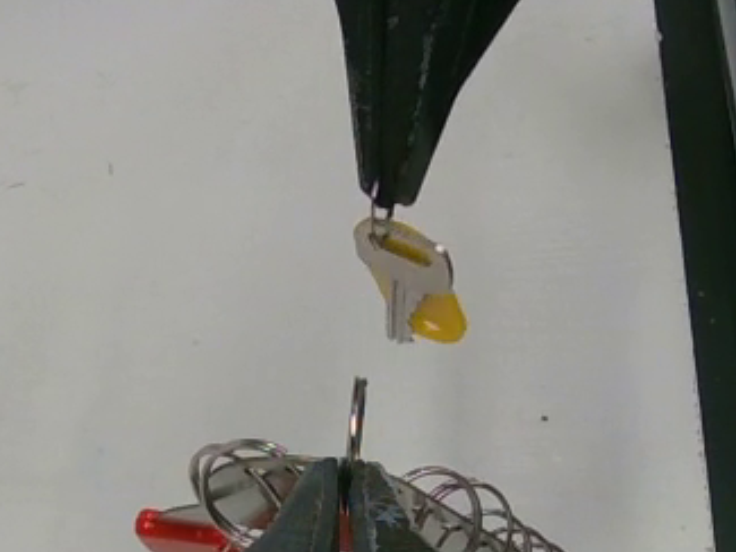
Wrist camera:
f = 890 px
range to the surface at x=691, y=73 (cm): 54.2
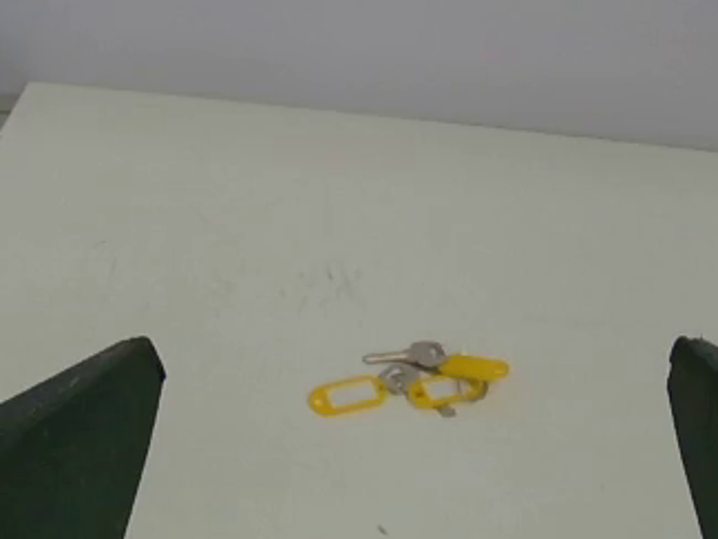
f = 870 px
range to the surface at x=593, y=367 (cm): 57.2
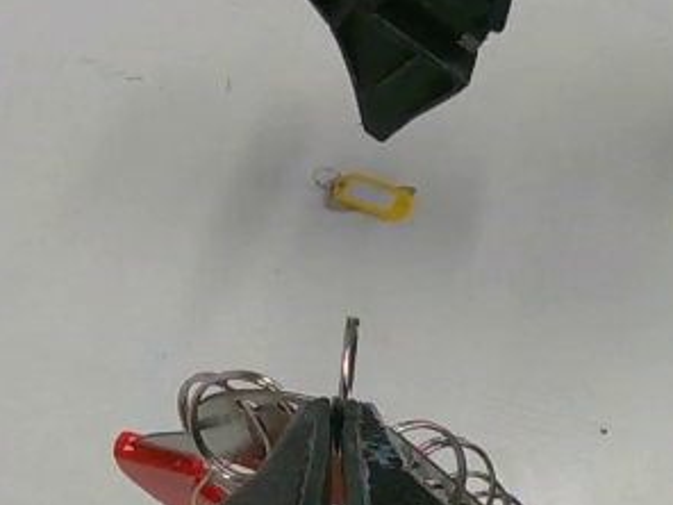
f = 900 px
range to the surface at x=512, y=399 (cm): 44.1
